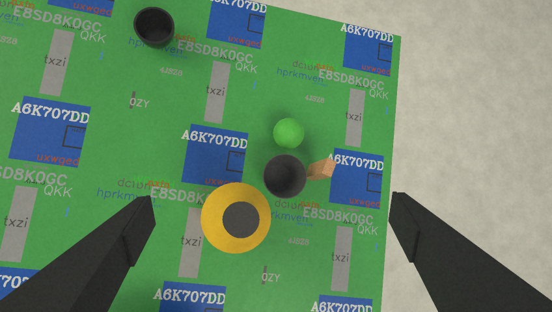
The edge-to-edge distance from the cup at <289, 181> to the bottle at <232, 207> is 1.7 cm.
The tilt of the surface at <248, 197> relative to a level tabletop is 56 degrees.
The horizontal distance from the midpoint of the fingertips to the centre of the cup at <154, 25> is 23.3 cm.
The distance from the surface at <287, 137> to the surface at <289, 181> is 6.2 cm.
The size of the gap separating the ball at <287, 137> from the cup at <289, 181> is 1.5 cm.
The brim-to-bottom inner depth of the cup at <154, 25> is 2.8 cm.
